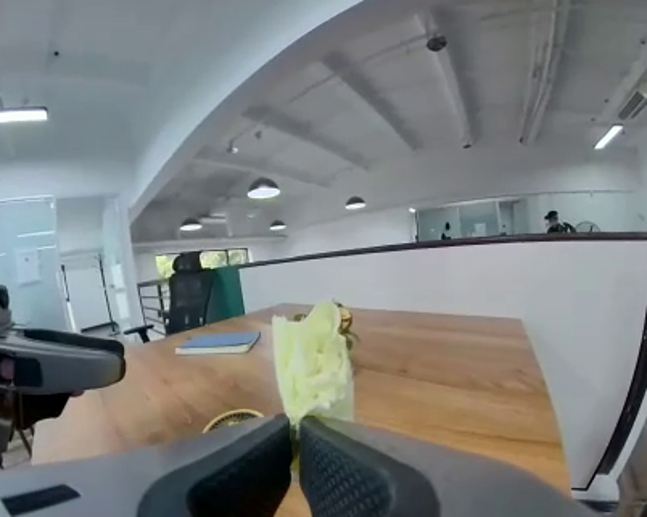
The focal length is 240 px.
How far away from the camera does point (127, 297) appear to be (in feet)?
10.147

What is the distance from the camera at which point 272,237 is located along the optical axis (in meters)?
6.046

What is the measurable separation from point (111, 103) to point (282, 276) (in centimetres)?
354.7

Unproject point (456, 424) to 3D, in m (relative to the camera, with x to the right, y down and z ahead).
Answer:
(0.178, 0.205, 0.253)

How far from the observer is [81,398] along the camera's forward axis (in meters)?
0.291

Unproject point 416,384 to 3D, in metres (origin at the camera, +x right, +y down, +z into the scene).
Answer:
(0.161, 0.206, 0.368)

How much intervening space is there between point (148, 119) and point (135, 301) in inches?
106.02

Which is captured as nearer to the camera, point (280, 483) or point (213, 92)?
point (280, 483)

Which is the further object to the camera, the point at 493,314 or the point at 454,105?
the point at 454,105

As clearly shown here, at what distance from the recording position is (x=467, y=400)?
0.993 ft

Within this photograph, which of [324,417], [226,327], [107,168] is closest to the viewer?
[324,417]

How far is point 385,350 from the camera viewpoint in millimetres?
524

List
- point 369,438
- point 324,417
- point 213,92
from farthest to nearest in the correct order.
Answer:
point 213,92
point 324,417
point 369,438

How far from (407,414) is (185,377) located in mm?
429

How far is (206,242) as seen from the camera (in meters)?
5.412

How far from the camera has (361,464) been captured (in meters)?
0.056

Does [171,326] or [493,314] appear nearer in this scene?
[493,314]

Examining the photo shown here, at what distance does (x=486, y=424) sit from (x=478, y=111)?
524.1 centimetres

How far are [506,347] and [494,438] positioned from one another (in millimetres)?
325

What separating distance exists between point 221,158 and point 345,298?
4.236m

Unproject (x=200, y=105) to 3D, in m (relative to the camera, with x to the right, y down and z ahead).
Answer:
(-0.993, -1.334, 1.783)

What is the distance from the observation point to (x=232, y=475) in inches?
2.06

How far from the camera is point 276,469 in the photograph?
7.5 cm
